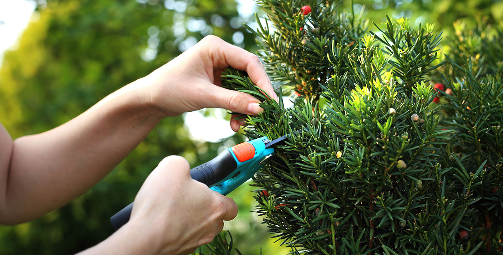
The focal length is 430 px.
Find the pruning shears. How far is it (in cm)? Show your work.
Position in the image: (225, 169)
Edges: (111, 224), (288, 135)
Size in pixels = sqrt((288 - 111)^2 + (224 - 135)^2) = 198 px
True size ≈ 19.4 cm
Depth = focal length * true size / size in pixels = 430 * 19.4 / 198 = 42.1 cm
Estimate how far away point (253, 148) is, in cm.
41.4
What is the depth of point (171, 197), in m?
0.370
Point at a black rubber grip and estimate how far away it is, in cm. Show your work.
Position in the image: (197, 174)
Edges: (112, 222), (234, 159)
Size in pixels = sqrt((234 - 112)^2 + (222 - 159)^2) = 137 px
True size ≈ 13.4 cm
Depth = focal length * true size / size in pixels = 430 * 13.4 / 137 = 42.1 cm
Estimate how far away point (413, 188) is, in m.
0.362
